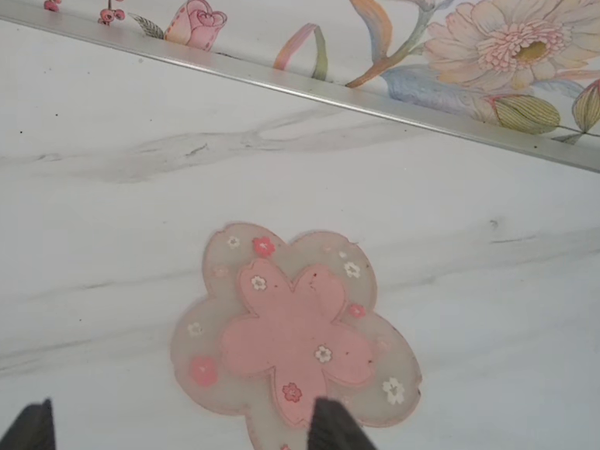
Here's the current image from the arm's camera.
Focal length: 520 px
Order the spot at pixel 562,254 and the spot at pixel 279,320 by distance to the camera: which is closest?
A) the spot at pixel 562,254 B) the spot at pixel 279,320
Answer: B
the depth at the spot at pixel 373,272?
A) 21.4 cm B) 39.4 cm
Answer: B
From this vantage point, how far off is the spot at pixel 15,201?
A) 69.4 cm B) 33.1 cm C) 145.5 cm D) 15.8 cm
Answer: B
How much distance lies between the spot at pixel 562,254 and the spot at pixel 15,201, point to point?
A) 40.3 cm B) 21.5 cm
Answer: A
